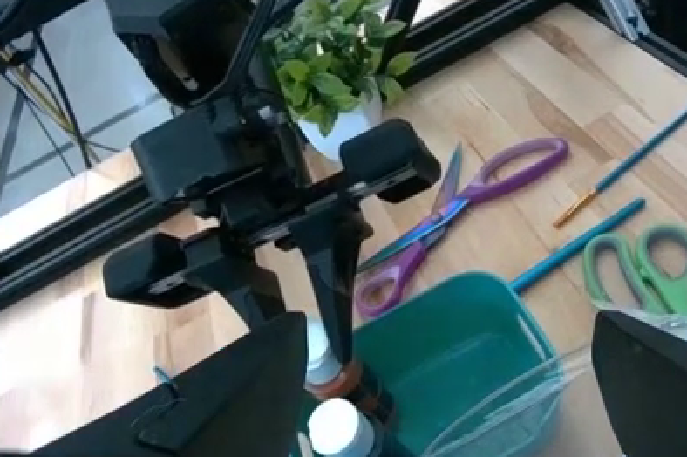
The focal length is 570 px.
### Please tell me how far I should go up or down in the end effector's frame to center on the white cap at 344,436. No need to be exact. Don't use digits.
One hundred twenty-three millimetres down

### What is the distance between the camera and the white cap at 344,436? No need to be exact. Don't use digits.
Two hundred sixty-two millimetres

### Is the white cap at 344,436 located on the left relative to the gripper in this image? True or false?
True

